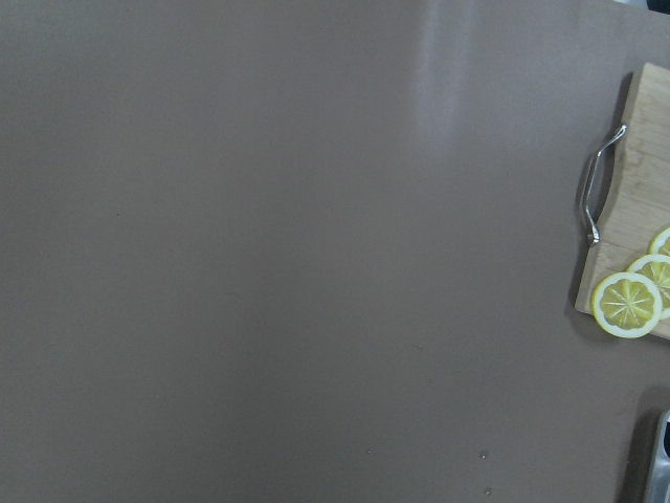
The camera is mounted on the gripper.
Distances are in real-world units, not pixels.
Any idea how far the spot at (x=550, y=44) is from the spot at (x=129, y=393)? 49.9 cm
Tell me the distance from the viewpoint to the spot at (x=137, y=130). 43.2 cm
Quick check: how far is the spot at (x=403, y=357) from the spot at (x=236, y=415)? 15.4 cm
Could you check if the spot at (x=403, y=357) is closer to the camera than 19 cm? no
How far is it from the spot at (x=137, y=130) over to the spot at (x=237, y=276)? 15.7 cm
